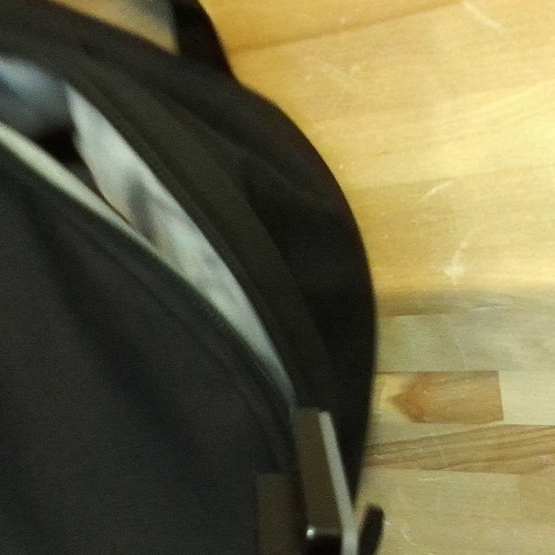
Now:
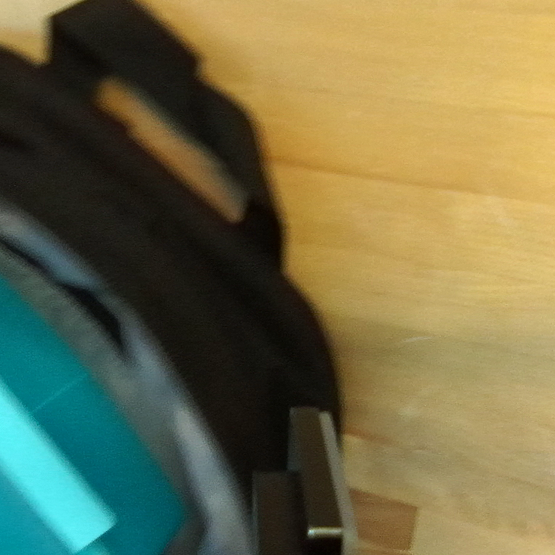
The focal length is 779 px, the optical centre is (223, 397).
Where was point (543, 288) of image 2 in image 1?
[554, 83]
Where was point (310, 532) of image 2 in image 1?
on the gripper
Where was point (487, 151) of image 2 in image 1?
out of view
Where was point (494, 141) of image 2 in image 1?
out of view
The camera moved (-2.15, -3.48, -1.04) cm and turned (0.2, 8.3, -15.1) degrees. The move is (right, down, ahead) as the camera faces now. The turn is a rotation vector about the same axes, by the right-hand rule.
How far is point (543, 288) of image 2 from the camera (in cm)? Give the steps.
In image 1: (554, 83)
Lens distortion: small
With the camera's turn undone = (554, 83) rotated by (-0.2, -8.3, 15.1) degrees = (493, 181)
Parallax in y = 181 - 288 = -107 px
Pixels from centre = 181 - 397 = -216 px
Depth = (focal length × move down - pixels from centre × move ahead) / parallax = (779 × (-3.48) - (-216) × (-1.04)) / (-107) = (-2710.92 - 224.64) / (-107) = -2935.56 / (-107) = 27.4 cm
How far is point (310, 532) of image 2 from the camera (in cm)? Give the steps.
In image 1: it moves with the camera, so can't triangulate
Estimated depth ≈ 11.2 cm
